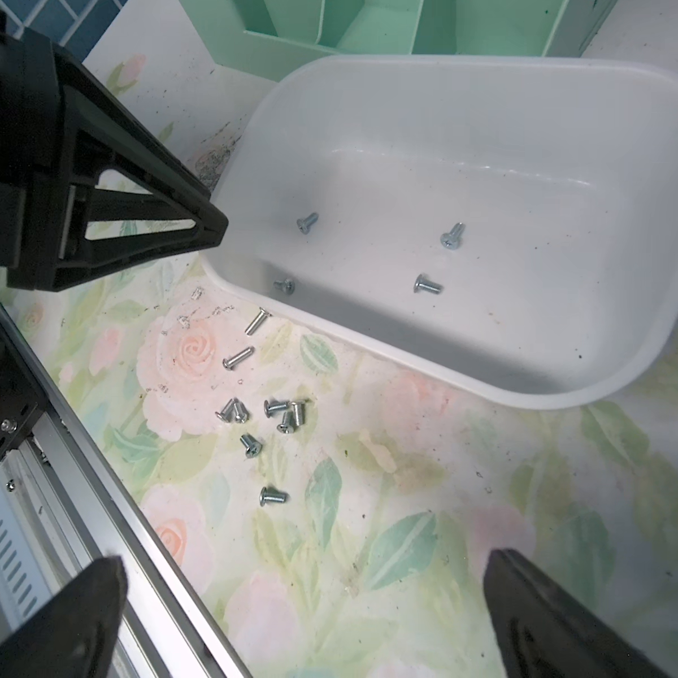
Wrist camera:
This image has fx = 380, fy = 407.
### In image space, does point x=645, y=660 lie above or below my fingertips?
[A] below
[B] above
A

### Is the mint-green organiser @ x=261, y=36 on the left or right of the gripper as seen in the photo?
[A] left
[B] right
A

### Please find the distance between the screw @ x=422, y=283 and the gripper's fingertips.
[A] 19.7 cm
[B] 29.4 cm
A

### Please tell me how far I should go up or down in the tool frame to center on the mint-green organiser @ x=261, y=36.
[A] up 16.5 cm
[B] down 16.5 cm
A

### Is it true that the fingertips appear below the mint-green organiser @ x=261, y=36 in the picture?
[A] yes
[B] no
A

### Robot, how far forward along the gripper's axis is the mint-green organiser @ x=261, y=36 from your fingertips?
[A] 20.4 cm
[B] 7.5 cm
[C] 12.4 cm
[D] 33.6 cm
D

